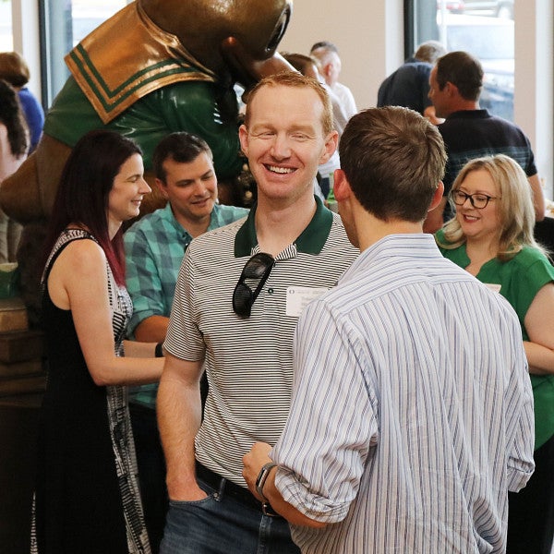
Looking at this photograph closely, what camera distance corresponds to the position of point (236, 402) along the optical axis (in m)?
3.01

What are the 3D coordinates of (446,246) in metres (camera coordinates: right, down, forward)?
(0.51, -0.09, 4.93)

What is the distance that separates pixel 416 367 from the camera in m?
2.31

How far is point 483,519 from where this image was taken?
2497 mm

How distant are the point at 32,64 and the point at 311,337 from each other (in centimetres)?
1450

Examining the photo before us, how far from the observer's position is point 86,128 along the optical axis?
5.77 metres

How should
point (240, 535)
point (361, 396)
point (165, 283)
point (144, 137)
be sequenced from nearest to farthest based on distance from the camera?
point (361, 396), point (240, 535), point (165, 283), point (144, 137)

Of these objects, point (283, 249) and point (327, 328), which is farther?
point (283, 249)

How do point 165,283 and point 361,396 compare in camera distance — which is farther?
point 165,283

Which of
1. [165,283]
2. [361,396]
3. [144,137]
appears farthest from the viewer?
[144,137]

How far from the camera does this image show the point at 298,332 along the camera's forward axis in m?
2.34

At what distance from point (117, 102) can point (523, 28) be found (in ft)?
16.3

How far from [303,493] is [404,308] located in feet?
0.97

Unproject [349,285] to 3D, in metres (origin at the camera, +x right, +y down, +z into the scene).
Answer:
(0.10, 0.01, 2.35)

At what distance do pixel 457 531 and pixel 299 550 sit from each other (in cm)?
66

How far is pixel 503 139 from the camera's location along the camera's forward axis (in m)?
6.72

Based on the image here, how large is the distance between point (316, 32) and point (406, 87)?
7.75 ft

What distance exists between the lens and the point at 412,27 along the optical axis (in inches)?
462

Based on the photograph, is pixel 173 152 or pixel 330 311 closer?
pixel 330 311

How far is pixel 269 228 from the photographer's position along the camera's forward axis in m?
3.12

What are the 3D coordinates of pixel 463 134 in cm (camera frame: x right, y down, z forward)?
(77, -58, 671)

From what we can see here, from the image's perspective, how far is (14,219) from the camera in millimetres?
6093

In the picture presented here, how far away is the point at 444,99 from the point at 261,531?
4475 mm
